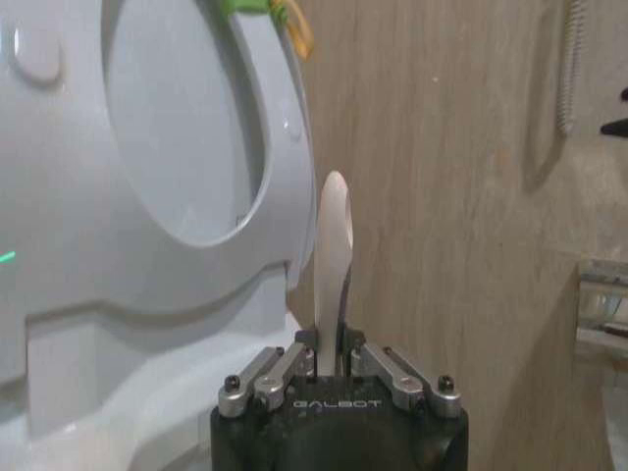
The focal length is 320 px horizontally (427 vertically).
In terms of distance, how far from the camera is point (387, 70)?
733mm

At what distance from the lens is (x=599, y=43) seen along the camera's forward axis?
508 millimetres

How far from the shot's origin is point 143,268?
0.313 m

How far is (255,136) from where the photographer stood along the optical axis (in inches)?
18.06

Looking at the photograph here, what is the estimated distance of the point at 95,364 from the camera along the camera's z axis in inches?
11.88

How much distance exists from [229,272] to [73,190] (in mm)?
175

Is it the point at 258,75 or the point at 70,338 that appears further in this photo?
the point at 258,75

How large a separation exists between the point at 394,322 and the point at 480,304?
0.630ft

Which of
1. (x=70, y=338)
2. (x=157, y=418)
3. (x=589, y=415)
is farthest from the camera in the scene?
(x=589, y=415)

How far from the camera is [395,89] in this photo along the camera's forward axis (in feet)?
2.369

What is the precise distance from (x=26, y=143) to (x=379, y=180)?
0.638 meters

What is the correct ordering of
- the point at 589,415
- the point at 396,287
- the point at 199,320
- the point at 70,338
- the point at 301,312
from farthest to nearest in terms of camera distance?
1. the point at 301,312
2. the point at 396,287
3. the point at 589,415
4. the point at 199,320
5. the point at 70,338

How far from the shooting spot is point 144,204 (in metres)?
0.304

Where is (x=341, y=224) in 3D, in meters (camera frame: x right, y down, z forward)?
(0.014, -0.007, 0.177)

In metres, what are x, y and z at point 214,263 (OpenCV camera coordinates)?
(-0.120, 0.020, 0.375)

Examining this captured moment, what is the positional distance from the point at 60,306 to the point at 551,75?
2.396 feet

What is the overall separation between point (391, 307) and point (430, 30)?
46.9 cm

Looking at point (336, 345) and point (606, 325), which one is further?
point (606, 325)

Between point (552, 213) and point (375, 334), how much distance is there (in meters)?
0.417

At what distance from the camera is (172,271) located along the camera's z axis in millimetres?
336

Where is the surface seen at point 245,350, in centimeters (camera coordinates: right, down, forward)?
(-9.8, 11.4, 44.0)

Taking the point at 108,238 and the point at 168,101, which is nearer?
the point at 108,238

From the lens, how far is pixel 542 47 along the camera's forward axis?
552mm
